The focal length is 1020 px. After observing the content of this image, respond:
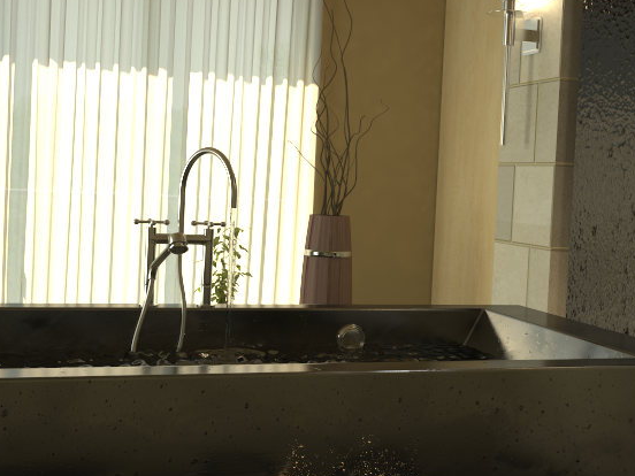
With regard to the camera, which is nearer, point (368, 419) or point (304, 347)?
point (368, 419)

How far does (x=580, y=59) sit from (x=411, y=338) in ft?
3.93

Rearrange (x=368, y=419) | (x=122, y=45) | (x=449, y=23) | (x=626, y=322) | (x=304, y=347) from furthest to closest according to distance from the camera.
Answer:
(x=449, y=23)
(x=122, y=45)
(x=626, y=322)
(x=304, y=347)
(x=368, y=419)

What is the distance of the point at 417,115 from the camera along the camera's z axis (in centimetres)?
546

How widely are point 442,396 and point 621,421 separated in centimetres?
45

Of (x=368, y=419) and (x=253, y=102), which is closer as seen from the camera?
(x=368, y=419)

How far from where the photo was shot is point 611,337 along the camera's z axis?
267cm

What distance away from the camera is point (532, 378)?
2.18m

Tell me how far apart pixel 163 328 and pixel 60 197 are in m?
2.22

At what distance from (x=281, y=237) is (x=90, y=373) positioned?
3315 millimetres

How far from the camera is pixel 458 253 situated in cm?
523

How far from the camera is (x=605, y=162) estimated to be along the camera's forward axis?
335cm

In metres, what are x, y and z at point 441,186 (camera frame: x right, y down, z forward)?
(0.67, -0.28, 5.46)

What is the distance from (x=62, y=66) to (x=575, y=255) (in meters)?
2.66

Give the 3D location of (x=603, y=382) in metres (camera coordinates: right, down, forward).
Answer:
(0.63, 0.32, 2.23)

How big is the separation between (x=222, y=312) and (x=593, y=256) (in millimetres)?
1296

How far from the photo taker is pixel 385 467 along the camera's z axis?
2095 millimetres

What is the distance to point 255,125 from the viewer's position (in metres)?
5.19

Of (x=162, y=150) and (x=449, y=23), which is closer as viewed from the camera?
(x=162, y=150)

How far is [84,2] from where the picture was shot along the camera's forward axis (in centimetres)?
492

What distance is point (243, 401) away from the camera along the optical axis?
78.8 inches

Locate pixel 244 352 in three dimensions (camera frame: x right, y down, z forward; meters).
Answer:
(-0.20, 0.32, 2.91)

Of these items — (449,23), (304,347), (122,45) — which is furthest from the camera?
(449,23)
